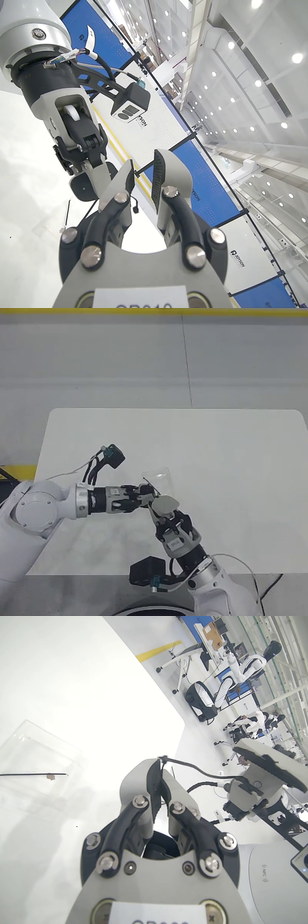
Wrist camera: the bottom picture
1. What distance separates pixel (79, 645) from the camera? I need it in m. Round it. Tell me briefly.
The camera sees pixel (79, 645) at a depth of 0.37 m.
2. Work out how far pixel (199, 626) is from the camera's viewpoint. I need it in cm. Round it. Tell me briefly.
From where the picture was taken, pixel (199, 626) is about 167 cm away.
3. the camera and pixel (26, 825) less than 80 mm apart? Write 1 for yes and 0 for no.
0
